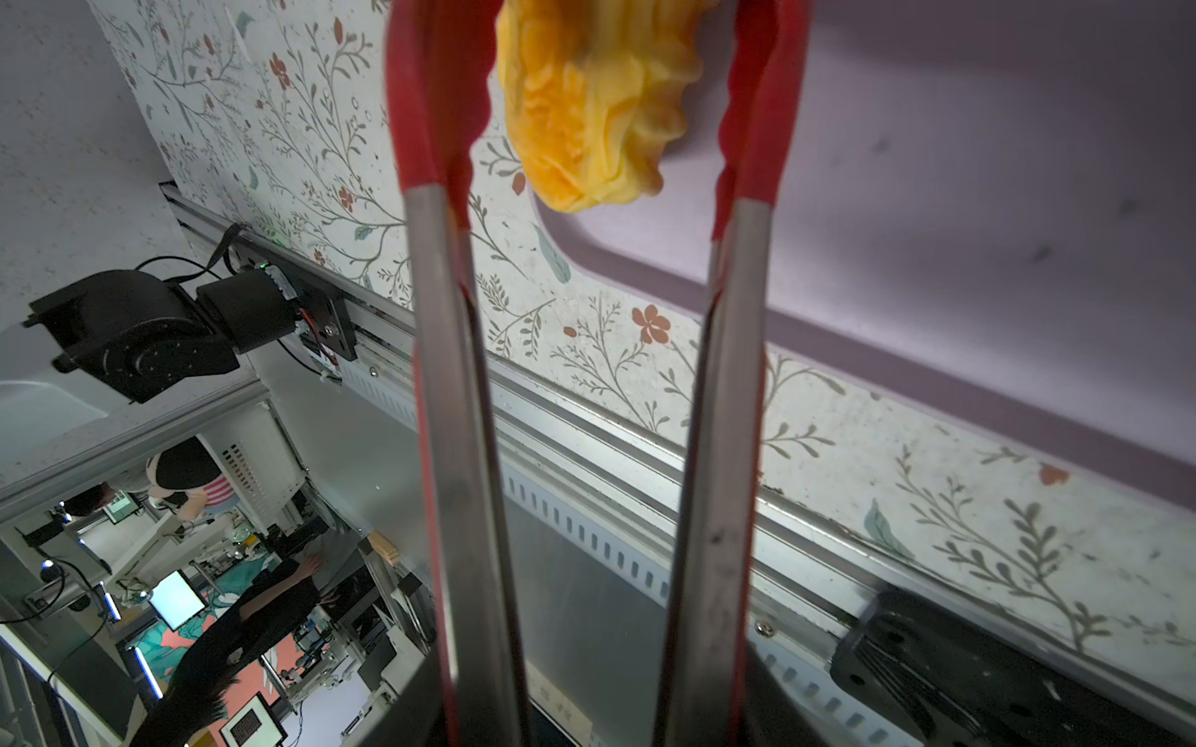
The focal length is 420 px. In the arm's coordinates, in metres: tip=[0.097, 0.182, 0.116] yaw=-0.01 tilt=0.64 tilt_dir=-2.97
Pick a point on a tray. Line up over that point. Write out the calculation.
Tray: at (970, 193)
Spot straight below the gripper: (747, 374)
Gap right in the picture ≈ 0.044 m
Gap up in the picture ≈ 0.070 m
Picture right, in the arm's axes = (cos(yaw), sin(yaw)) = (cos(-0.01), sin(-0.01)) = (1.000, -0.010)
Picture up, in the arm's axes = (-sin(yaw), cos(yaw)) = (0.010, 1.000)
Move = gap right · picture right + gap up · picture up = 0.044 · (1.000, -0.010) + 0.070 · (0.010, 1.000) = (0.045, 0.070) m
Target = tip + move = (0.097, 0.182) + (0.045, 0.070) = (0.142, 0.252) m
Length of the move = √(0.045² + 0.070²) = 0.083 m
Lined up before moving (within 0.02 m)? 0.083 ≥ 0.02, so no
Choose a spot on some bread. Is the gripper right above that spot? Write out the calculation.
Bread: at (595, 109)
Spot straight below the gripper: (747, 374)
Gap right in the picture ≈ -0.041 m
Gap up in the picture ≈ 0.087 m
Picture right, in the arm's axes = (cos(yaw), sin(yaw)) = (cos(-0.01), sin(-0.01)) = (1.000, -0.010)
Picture up, in the arm's axes = (-sin(yaw), cos(yaw)) = (0.010, 1.000)
Move = gap right · picture right + gap up · picture up = -0.041 · (1.000, -0.010) + 0.087 · (0.010, 1.000) = (-0.040, 0.087) m
Target = tip + move = (0.097, 0.182) + (-0.040, 0.087) = (0.057, 0.269) m
Length of the move = √((-0.040)² + 0.087²) = 0.096 m
Lined up (within 0.02 m)? 0.096 ≥ 0.02, so no
